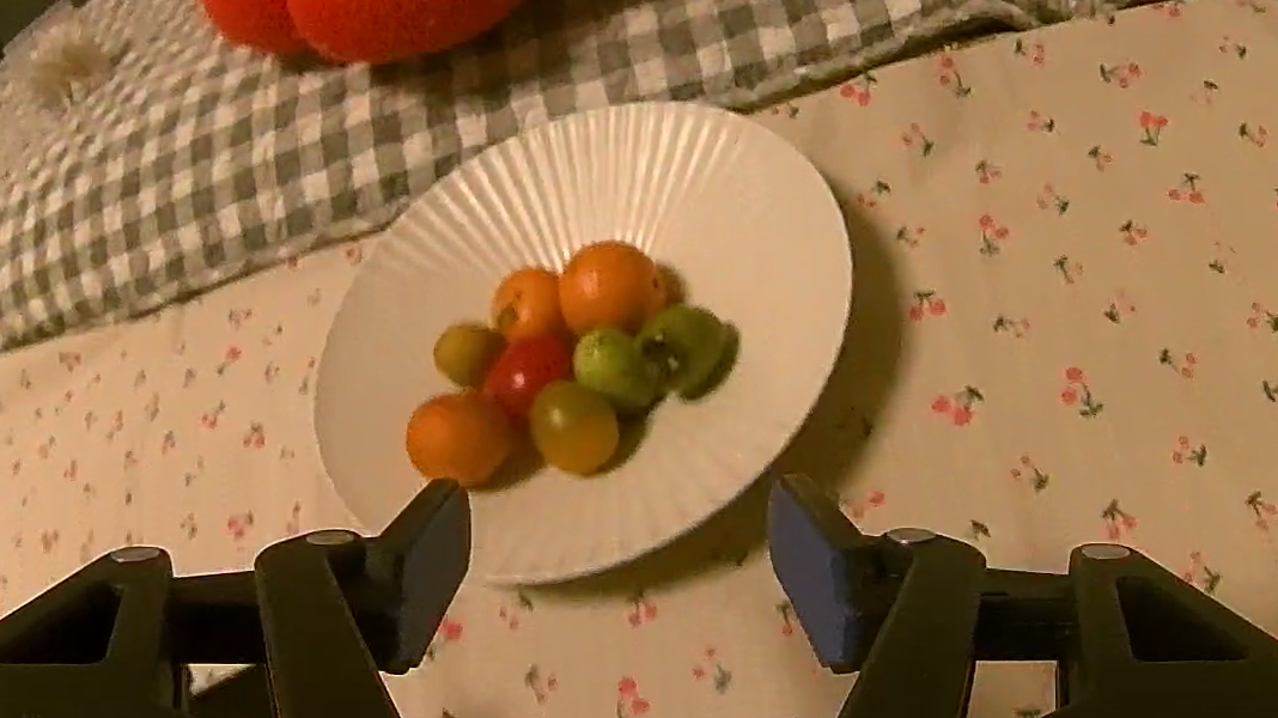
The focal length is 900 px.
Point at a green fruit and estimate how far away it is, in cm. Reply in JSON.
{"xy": [609, 360], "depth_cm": 31.0}
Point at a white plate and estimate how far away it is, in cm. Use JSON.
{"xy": [710, 193], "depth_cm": 35.7}
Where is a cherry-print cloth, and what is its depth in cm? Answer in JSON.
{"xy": [1161, 300], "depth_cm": 27.8}
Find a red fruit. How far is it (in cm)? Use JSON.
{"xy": [530, 365], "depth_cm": 32.4}
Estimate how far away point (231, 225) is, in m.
0.471
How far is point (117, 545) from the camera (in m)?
0.391
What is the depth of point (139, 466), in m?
0.423
